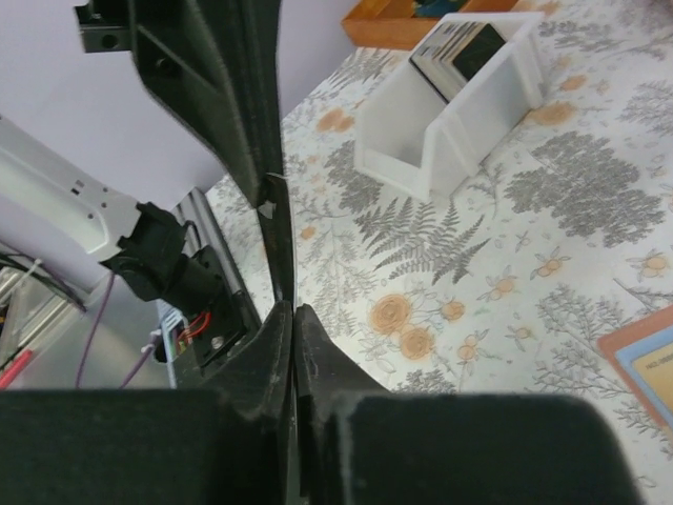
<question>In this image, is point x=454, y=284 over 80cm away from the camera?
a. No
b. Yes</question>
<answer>a</answer>
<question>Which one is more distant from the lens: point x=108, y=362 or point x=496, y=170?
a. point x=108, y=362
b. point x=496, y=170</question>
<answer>a</answer>
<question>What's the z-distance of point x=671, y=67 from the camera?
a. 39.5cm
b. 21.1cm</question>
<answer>a</answer>
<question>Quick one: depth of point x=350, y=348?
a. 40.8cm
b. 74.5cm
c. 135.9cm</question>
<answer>a</answer>
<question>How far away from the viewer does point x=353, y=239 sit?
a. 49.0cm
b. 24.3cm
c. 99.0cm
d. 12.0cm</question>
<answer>a</answer>
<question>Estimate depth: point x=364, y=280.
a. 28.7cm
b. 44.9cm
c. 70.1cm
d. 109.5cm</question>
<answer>b</answer>
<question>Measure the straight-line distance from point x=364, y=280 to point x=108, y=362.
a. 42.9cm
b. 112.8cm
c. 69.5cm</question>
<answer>a</answer>
